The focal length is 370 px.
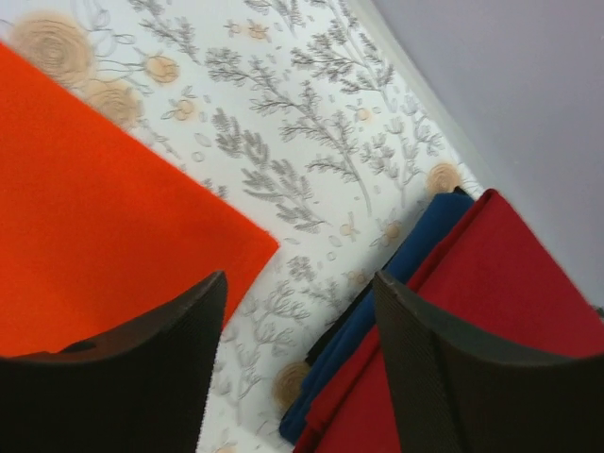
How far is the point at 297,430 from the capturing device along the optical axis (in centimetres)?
21.9

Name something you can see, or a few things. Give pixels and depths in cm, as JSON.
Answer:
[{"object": "blue t-shirt", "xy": [411, 253], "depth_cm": 26.3}]

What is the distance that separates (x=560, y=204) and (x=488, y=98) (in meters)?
0.128

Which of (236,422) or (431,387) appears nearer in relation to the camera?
(431,387)

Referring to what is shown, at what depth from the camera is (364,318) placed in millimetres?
246

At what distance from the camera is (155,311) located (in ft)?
0.329

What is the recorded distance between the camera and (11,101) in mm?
197

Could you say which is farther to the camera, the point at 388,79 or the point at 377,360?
the point at 388,79

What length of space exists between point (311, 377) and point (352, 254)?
95mm

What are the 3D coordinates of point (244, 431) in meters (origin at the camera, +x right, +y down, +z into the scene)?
(-0.040, 0.139, 0.254)

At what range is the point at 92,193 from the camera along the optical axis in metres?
0.214

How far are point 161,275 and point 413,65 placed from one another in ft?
0.842

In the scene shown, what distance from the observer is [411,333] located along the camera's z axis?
99mm

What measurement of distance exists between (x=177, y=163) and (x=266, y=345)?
13.6cm

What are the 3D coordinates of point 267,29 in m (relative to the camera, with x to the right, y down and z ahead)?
(-0.024, -0.139, 0.254)

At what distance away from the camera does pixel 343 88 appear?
0.278 metres

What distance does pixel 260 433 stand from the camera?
0.258m

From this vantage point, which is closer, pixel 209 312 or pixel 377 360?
pixel 209 312
